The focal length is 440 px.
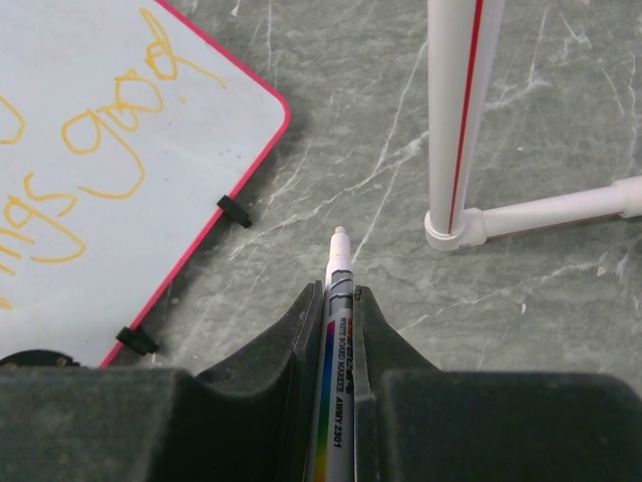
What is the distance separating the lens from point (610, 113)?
1.290ft

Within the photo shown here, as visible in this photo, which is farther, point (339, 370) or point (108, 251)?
point (108, 251)

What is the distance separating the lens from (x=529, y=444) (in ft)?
0.095

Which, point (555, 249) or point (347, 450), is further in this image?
point (555, 249)

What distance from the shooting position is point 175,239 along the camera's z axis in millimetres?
421

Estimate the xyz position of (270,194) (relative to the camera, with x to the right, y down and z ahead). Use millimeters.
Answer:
(-51, -48, 454)

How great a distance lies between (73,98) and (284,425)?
425 mm

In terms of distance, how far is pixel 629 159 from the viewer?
377 mm

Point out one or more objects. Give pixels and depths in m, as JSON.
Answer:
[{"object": "marker", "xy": [338, 276], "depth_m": 0.150}]

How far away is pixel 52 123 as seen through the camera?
0.399 m

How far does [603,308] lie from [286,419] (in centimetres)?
36.9

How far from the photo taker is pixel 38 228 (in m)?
0.399

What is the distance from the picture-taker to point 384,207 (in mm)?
421

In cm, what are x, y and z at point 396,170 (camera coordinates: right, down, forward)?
(7.6, -7.0, 42.8)

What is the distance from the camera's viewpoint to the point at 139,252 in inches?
16.34

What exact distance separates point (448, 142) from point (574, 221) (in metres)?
0.222

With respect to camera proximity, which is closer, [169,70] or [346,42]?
[169,70]
